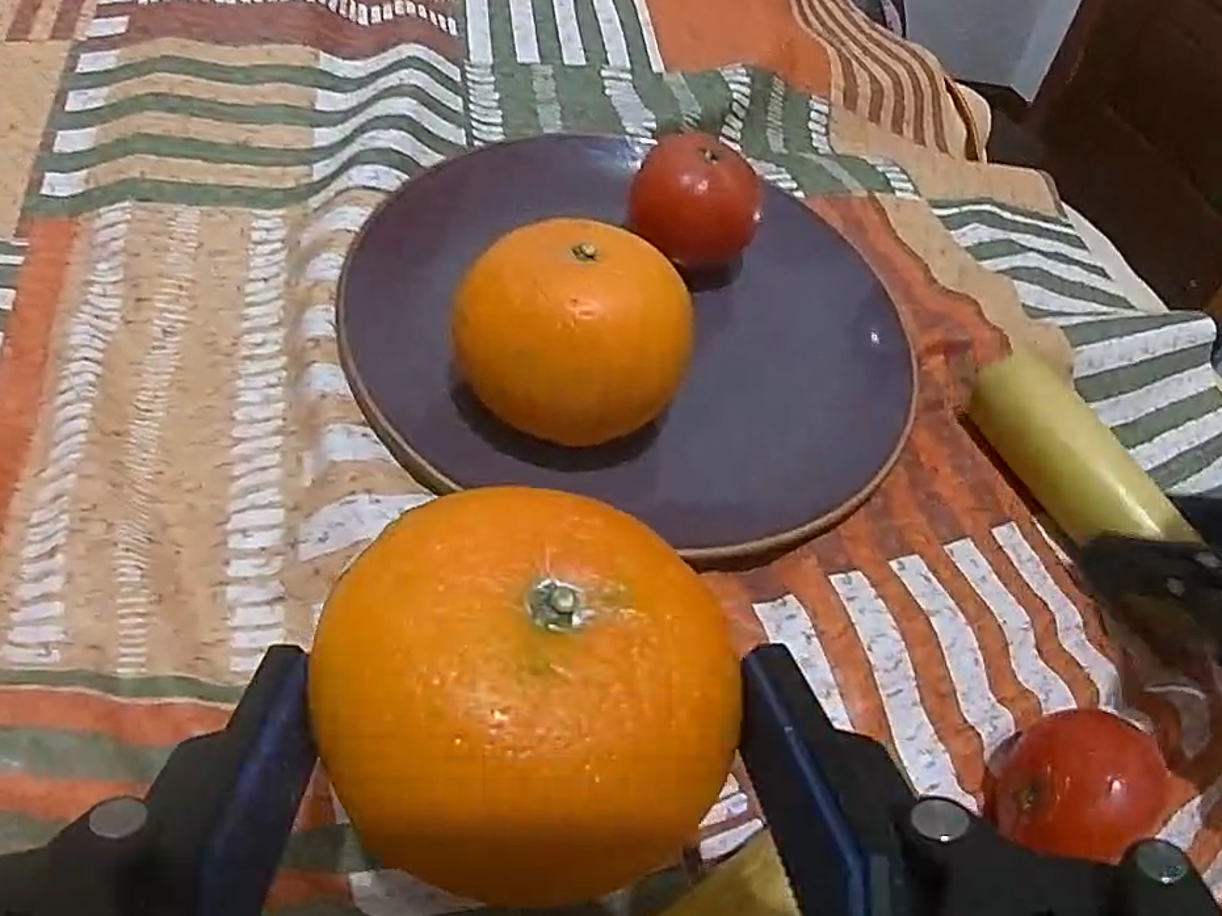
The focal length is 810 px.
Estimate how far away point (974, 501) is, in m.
0.24
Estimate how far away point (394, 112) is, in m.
0.31
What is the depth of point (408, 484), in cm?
21.8
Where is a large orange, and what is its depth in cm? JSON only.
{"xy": [526, 687], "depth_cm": 9.2}
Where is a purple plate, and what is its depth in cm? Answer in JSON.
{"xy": [789, 415], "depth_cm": 24.7}
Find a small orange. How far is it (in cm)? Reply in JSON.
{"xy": [570, 319], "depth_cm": 20.8}
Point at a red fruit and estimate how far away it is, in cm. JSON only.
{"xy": [695, 201], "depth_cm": 26.2}
